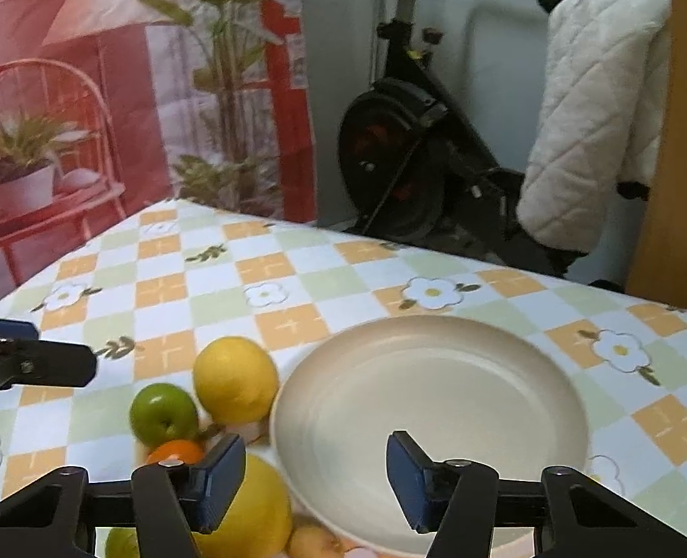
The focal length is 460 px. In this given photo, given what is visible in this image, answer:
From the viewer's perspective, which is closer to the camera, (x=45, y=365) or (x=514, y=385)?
(x=45, y=365)

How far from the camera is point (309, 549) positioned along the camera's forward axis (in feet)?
0.632

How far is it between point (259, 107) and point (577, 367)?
37.86 inches

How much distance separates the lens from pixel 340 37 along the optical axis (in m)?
1.437

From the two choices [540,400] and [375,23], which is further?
[375,23]

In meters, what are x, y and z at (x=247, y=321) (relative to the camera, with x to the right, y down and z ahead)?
(-0.083, 0.036, 0.396)

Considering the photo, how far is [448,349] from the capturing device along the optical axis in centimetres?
33.4

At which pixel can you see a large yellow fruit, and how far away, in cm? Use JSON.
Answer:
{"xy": [253, 511], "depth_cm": 18.9}

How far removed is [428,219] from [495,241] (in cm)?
23.1

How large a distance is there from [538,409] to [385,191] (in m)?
1.127

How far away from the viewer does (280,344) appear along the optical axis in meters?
0.366

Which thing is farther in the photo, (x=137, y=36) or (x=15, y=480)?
(x=137, y=36)

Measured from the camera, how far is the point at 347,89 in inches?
60.07

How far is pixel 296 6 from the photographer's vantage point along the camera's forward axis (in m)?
0.997

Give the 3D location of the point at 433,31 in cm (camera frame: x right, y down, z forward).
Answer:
(23.2, -62.8, 103.9)

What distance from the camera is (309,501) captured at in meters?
0.220

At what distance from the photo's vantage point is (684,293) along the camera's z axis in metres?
0.484

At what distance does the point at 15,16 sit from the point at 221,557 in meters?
0.994
